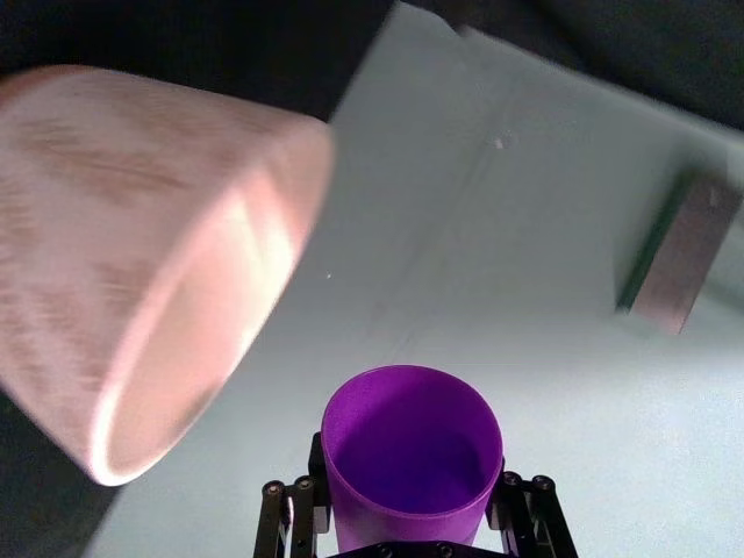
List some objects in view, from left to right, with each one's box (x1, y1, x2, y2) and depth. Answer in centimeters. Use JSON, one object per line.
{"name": "pink cup", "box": [0, 66, 332, 485], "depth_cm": 9.9}
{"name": "brown rectangular block", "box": [618, 176, 742, 334], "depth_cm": 73.4}

